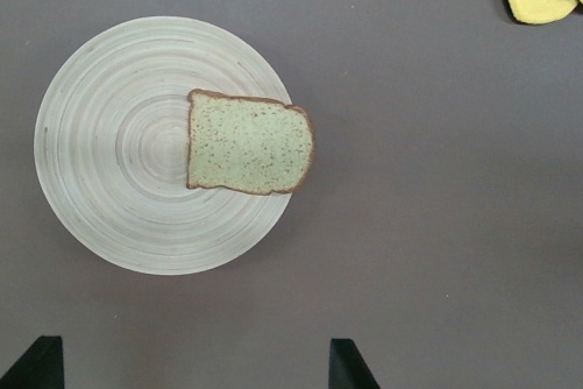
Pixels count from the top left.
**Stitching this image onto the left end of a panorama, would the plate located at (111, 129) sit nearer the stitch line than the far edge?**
no

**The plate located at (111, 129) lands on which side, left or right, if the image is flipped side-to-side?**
right

